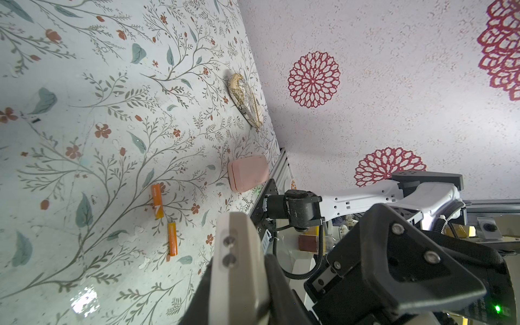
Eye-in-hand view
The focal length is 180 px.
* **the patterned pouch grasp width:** 5.7 centimeters
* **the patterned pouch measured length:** 15.2 centimeters
